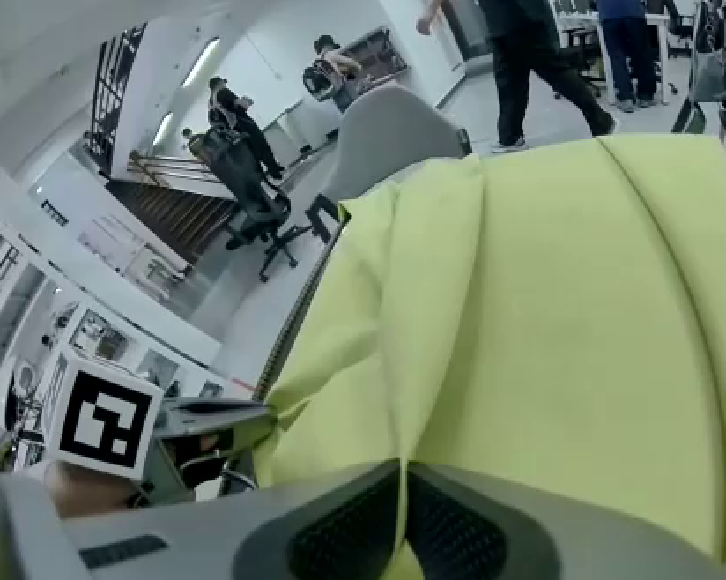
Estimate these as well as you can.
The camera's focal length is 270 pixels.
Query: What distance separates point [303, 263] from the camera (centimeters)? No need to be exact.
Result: 213cm
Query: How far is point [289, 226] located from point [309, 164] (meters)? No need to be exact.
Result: 1.18m
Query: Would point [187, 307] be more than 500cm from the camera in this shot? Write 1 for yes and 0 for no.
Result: 0
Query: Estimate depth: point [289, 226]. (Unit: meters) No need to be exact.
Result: 2.72m
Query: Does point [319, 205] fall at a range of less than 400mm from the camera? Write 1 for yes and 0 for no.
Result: 0
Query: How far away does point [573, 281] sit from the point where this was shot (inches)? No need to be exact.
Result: 7in
